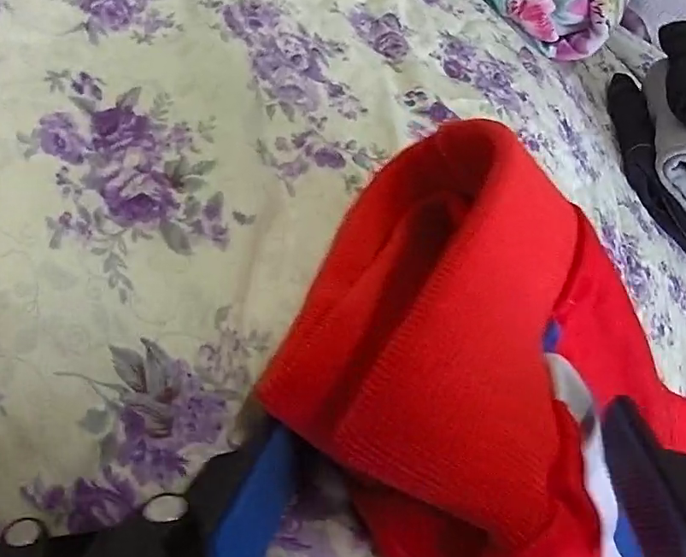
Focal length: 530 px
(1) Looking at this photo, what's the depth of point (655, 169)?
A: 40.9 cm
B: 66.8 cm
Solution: A
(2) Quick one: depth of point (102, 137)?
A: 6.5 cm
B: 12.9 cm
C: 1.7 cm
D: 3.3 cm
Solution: B
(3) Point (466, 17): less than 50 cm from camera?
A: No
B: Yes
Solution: B
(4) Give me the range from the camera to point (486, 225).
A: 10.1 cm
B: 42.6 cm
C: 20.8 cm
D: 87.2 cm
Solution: A
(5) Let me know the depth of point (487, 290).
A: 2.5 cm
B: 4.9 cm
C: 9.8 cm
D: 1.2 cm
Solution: C
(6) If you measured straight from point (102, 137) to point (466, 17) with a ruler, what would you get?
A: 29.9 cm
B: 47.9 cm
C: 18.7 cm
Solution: A
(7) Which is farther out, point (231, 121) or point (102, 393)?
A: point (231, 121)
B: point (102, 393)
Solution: A
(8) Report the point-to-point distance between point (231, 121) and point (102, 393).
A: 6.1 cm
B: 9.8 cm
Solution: B
